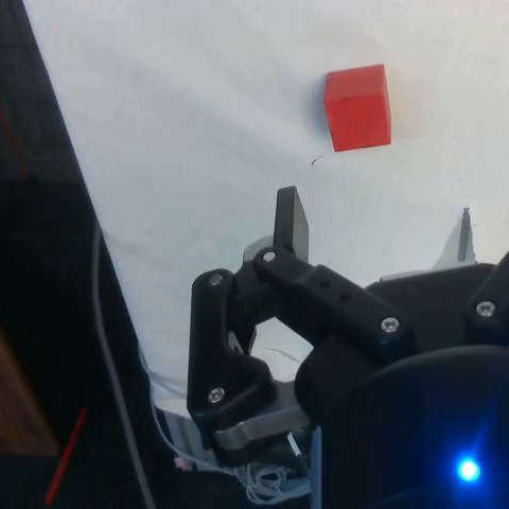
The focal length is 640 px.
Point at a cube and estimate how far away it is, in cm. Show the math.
Location: (356, 92)
Edge pixels: (352, 69), (363, 147)
Apparent span = sqrt((363 - 352)**2 + (147 - 69)**2) = 79 px
Actual span ~ 6.6 cm
Depth = focal length * actual span / apparent span = 640 * 6.6 / 79 = 53.5 cm
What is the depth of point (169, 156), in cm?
62.2
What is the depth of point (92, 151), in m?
0.625
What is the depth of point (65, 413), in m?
1.085
